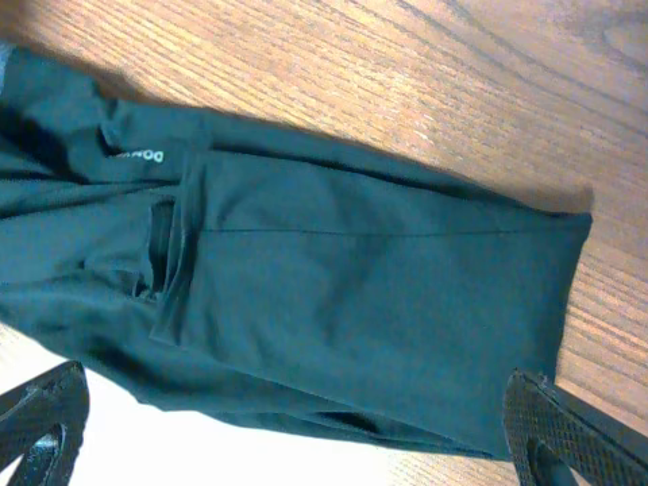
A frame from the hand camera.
Guess how far point [69, 463] is from the lens. Answer in m. Answer in a sentence. The camera is separated from point [69, 463] by 0.084 meters.
How far does point [485, 150] lie from the point of view of this shot in m? Answer in a sentence. The estimated depth of point [485, 150] from the camera is 0.284 meters.
Looking at this photo, what's the depth of point [644, 363] in m? Answer in a sentence. The scene depth at point [644, 363] is 0.268 meters.
Estimate the distance that separates point [220, 296] and point [644, 363]. Answer in m. Answer in a sentence. The distance of point [220, 296] from point [644, 363] is about 0.260 meters.
Can you tell how far point [435, 257] is from the camera in m? Answer in a sentence. The scene depth at point [435, 257] is 0.277 meters.
Work out how far point [485, 150] is from point [69, 463]. Answer in m. Answer in a sentence. The vector from point [485, 150] to point [69, 463] has a length of 0.272 meters.
